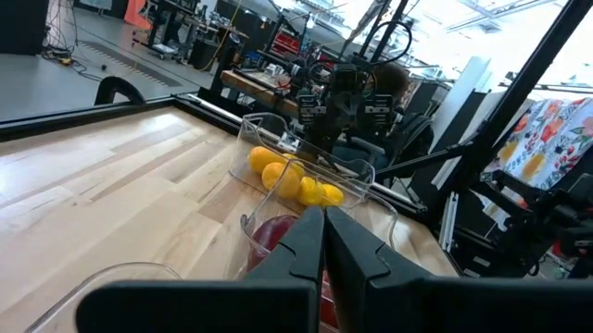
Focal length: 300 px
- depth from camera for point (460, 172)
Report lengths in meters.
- 0.742 meters from the camera.
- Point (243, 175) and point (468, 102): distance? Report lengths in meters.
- About 4.227 meters apart.
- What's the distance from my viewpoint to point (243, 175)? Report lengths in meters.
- The camera is 0.568 meters from point (243, 175).
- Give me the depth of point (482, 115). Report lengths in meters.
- Around 3.453 meters.
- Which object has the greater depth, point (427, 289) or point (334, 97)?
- Point (334, 97) is further.
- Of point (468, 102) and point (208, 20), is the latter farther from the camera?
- Yes
